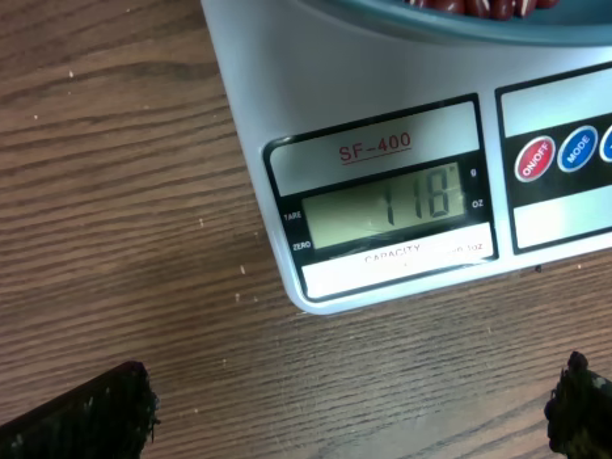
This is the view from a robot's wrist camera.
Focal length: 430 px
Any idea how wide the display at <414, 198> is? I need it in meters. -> Approximately 0.017 m.
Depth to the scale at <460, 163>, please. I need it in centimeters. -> Approximately 13.6 cm.
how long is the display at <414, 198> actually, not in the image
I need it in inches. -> Approximately 2.0 in.
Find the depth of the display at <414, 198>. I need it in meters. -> Approximately 0.139 m.
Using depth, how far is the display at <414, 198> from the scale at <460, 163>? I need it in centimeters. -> Approximately 1.8 cm.
